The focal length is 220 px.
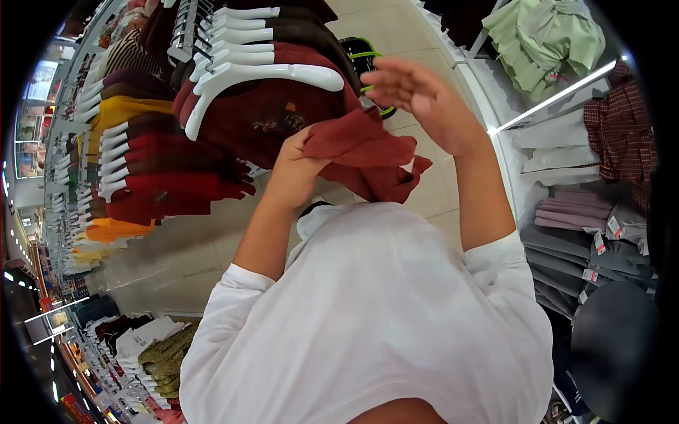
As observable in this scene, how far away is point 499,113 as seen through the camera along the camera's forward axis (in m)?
0.886

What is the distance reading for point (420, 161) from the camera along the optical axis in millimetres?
643

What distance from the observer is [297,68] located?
30.3cm

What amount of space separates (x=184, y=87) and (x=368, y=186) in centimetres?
45.4

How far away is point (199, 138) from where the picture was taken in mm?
527

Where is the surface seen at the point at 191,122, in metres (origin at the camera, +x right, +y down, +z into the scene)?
(-0.312, -0.213, 0.367)

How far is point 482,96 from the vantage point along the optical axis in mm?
927

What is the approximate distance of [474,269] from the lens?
0.263 m

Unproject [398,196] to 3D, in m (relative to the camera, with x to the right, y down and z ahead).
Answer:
(0.150, -0.051, 0.480)

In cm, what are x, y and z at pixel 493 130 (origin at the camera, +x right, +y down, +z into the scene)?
(98.4, -54.5, 97.3)

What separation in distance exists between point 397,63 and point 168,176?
0.733 m

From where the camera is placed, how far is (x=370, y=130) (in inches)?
7.46

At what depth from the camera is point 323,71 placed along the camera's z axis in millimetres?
312

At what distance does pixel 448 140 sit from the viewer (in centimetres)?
21.3

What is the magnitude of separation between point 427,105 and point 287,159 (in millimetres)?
164

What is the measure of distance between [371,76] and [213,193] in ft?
2.387

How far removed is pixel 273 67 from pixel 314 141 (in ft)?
0.704
